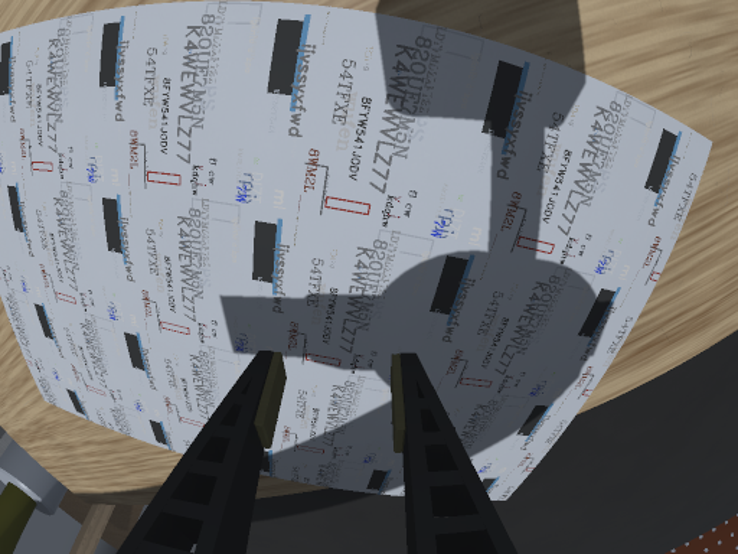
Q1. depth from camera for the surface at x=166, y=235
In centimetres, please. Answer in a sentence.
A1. The distance from the camera to the surface at x=166, y=235 comes out to 11.6cm.

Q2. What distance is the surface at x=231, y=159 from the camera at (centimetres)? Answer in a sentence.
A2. The camera sees the surface at x=231, y=159 at a depth of 10.3cm.

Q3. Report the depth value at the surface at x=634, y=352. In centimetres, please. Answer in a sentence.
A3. Seen from the camera, the surface at x=634, y=352 lies at a depth of 13.3cm.

